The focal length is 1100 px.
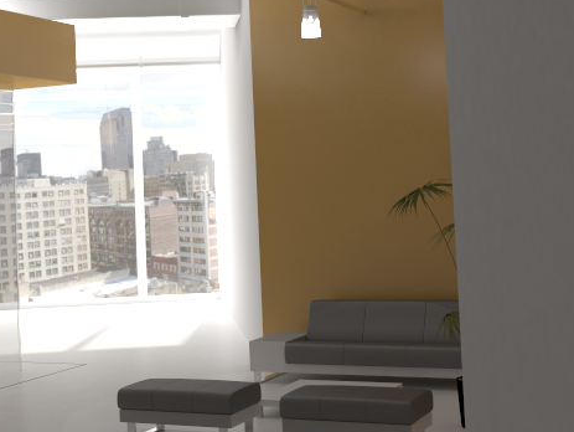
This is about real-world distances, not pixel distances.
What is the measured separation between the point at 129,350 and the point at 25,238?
668cm

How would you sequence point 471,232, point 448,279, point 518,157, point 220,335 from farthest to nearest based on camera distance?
1. point 220,335
2. point 448,279
3. point 471,232
4. point 518,157

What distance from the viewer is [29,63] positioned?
12.0 meters

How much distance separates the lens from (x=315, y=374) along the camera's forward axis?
11655 millimetres

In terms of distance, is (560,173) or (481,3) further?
(481,3)

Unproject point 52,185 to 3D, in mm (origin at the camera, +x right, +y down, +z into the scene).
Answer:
(-4273, -553, 19931)

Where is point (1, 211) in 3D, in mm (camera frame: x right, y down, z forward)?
(-3210, -49, 12307)

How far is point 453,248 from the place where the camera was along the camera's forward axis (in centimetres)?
1143

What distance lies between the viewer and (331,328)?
452 inches

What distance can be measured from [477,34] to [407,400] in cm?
451

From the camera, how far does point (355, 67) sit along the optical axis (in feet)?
38.6

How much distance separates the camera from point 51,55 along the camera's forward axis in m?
12.4

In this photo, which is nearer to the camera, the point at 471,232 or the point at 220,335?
the point at 471,232

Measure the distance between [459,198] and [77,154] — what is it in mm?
16457

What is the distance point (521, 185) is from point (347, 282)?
8.46 m

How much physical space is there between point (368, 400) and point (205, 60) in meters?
10.5

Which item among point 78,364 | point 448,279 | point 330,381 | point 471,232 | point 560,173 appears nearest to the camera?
point 560,173

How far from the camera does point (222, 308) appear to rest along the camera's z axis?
1865 cm

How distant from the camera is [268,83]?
12.2 meters

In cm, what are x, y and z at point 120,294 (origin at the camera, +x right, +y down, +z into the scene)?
(-303, 143, 2011)

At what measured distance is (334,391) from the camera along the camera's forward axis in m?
8.27

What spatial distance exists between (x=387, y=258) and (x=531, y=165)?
8.37 meters

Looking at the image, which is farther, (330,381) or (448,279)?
(448,279)
